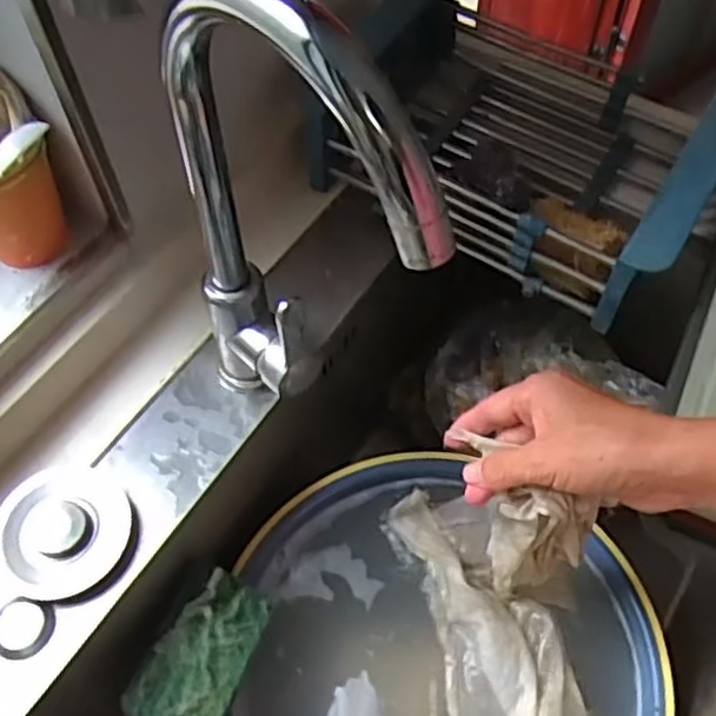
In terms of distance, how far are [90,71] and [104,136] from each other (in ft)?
0.155

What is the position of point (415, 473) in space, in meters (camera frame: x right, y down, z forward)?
(0.047, 0.096, 0.635)

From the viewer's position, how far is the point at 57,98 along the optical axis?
1.541 feet

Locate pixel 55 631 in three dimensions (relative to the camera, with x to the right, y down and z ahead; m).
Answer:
(-0.186, 0.168, 0.479)

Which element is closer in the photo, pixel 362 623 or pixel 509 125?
pixel 362 623

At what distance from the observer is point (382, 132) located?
272 mm

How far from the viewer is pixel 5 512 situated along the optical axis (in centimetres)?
50.6

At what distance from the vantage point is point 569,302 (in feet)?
1.997

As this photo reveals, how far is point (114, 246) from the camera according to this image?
57.1 centimetres

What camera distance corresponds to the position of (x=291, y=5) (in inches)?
10.62

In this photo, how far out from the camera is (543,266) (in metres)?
0.590

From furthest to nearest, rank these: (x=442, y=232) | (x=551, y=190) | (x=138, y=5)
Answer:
1. (x=551, y=190)
2. (x=138, y=5)
3. (x=442, y=232)

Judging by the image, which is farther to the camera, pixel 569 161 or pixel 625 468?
pixel 569 161

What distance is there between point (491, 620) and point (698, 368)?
0.235 meters

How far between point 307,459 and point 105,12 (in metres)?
0.421

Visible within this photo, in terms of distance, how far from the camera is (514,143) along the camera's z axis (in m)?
0.682

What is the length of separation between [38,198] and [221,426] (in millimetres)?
194

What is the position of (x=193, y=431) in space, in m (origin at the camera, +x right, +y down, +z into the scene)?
(-0.117, 0.052, 0.553)

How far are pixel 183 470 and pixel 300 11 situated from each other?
34.8 centimetres

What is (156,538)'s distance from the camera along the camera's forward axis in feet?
1.663

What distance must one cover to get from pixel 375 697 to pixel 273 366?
0.838ft

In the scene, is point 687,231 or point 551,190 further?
point 551,190

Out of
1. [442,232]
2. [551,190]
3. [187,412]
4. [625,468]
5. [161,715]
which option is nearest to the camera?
[442,232]
